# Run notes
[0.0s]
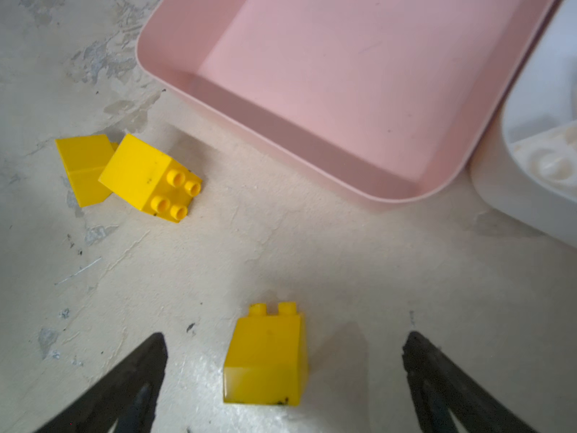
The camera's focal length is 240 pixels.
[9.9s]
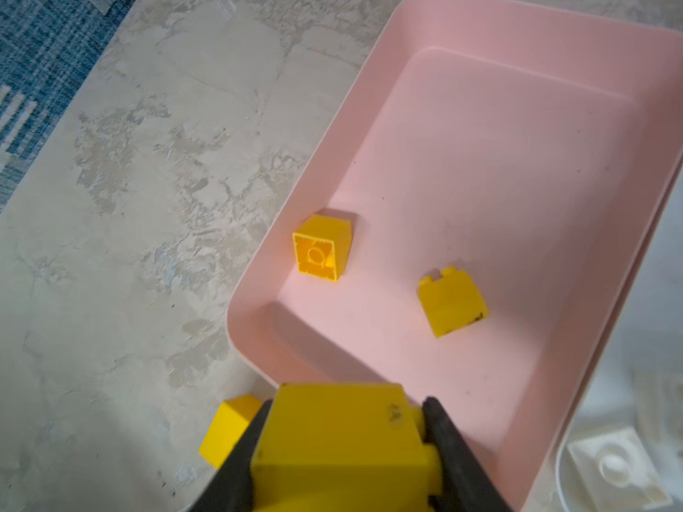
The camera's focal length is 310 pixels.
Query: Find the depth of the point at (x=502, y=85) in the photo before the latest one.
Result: Roughly 9.2cm.
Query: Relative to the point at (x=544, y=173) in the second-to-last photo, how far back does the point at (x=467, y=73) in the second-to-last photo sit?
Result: Roughly 2.5cm.
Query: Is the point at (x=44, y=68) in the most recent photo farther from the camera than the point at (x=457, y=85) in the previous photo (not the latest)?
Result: Yep.
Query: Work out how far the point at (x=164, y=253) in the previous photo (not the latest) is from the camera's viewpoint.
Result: Roughly 15.5cm.
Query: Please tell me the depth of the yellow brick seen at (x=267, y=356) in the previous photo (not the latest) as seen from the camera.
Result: Roughly 10.2cm.
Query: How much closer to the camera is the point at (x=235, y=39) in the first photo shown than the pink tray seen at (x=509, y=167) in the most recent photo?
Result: 3.1cm.
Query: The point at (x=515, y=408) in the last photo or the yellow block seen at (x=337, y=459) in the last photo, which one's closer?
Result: The yellow block seen at (x=337, y=459) in the last photo.
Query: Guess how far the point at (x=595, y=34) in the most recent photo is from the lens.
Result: Roughly 18.2cm.
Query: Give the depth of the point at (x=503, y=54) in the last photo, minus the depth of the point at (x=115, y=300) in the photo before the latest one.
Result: 6.7cm.
